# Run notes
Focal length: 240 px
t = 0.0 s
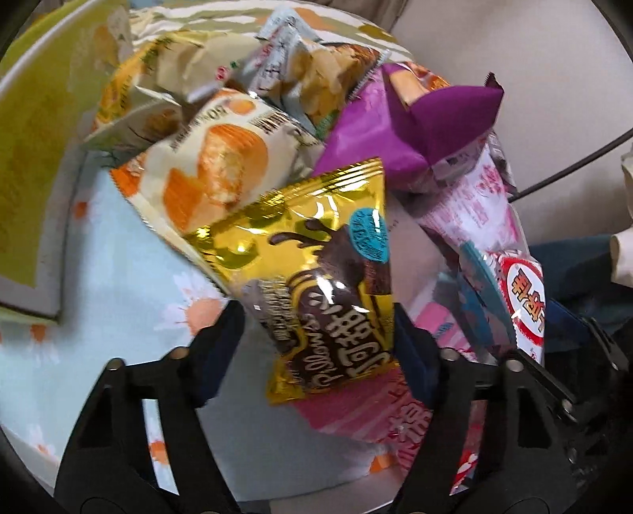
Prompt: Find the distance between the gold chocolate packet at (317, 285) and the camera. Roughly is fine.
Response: 0.09m

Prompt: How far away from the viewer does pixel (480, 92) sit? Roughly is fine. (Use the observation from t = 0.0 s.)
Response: 0.07m

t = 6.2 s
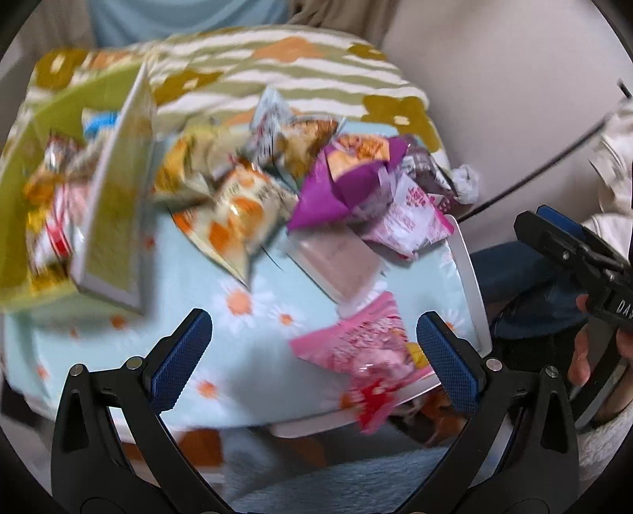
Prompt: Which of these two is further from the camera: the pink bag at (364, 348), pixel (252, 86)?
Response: pixel (252, 86)

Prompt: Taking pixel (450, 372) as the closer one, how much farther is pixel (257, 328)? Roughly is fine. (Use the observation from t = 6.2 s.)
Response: 0.15m

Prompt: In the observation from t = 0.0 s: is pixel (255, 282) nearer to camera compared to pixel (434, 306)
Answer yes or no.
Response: yes

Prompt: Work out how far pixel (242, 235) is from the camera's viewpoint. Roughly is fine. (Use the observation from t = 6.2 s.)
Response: 0.23m

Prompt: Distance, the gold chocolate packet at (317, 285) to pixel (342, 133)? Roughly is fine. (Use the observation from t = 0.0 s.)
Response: 0.08m

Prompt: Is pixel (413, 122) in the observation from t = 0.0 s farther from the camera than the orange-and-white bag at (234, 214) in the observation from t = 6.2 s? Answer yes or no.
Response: no

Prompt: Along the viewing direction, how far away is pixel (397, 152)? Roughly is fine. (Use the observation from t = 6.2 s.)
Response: 0.24m

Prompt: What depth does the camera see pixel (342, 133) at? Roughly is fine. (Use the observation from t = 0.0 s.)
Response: 0.12m

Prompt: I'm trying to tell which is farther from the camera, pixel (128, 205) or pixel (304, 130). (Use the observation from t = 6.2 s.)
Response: pixel (304, 130)

